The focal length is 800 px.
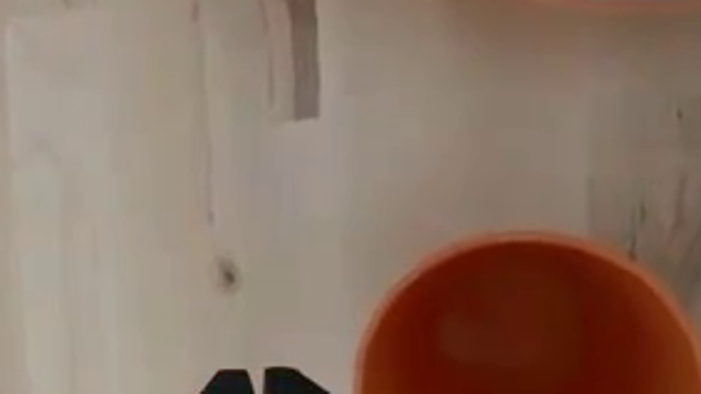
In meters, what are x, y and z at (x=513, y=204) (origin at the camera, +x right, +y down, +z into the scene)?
(0.055, 0.003, 0.298)

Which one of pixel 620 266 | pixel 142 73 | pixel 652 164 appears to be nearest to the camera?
pixel 620 266

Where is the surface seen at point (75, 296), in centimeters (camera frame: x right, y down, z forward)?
(-11.5, 4.1, 32.0)

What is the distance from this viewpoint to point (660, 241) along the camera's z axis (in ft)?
0.956

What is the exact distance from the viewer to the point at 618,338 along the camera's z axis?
10.34 inches

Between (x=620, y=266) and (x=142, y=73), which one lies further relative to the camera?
(x=142, y=73)

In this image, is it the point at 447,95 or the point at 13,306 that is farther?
the point at 13,306

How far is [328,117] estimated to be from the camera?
0.306 meters

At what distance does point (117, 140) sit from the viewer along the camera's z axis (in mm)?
318

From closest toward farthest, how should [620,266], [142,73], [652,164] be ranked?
[620,266] → [652,164] → [142,73]

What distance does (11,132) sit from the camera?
1.063 feet

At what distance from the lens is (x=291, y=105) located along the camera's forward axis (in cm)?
30.8

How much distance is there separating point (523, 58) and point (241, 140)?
0.104m

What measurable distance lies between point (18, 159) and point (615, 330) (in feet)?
0.770

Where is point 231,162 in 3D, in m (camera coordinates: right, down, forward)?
(-0.047, -0.013, 0.311)

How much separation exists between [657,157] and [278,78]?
132mm

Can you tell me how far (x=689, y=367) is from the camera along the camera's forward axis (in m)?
0.199

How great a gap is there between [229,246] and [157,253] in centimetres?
3.0

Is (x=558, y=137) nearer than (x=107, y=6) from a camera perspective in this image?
Yes

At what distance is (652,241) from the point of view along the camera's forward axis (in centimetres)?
29.2

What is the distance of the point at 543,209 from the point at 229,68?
0.125m

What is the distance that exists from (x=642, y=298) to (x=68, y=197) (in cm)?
21.9

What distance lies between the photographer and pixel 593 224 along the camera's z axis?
294mm
